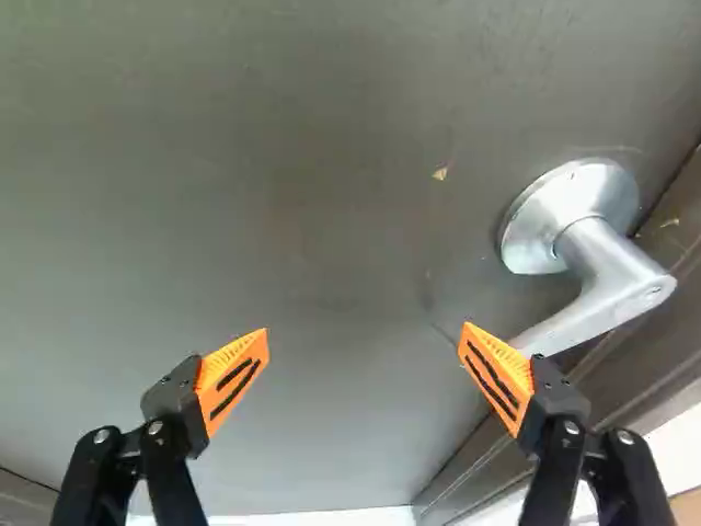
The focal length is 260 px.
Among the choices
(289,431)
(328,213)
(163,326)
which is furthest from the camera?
(289,431)

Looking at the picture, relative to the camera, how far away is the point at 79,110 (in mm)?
130

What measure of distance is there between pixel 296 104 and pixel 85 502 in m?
0.18

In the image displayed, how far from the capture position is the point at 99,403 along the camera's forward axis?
302 mm

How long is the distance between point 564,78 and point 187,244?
0.24 m

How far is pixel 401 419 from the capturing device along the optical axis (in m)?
0.38

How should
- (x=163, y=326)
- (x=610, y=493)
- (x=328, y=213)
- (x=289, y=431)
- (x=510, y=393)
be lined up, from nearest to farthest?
(x=610, y=493) → (x=510, y=393) → (x=328, y=213) → (x=163, y=326) → (x=289, y=431)

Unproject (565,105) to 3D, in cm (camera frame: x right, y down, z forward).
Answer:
(11.1, -9.0, 13.8)

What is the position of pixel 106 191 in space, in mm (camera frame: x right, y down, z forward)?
(-152, -50, 155)

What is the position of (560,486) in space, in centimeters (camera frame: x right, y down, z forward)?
(6.6, 7.0, 8.3)

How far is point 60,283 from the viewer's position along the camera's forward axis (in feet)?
0.64

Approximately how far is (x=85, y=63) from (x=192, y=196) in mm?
74

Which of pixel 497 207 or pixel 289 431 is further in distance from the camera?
pixel 289 431

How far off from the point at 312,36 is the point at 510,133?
11.4cm

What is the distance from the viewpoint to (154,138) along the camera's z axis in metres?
0.14

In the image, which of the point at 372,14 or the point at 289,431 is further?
the point at 289,431

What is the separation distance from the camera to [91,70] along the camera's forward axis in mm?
121

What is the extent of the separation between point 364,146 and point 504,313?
196 millimetres

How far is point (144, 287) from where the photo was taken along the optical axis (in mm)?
201

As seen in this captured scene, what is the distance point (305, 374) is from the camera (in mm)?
289

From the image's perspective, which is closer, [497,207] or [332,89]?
[332,89]

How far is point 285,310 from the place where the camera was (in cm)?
22.5

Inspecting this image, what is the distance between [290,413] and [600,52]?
16.69 inches
